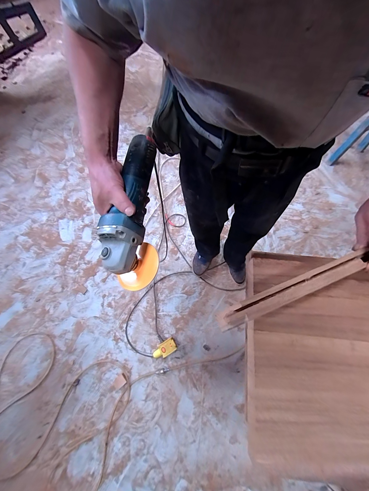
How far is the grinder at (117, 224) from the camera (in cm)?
37.0
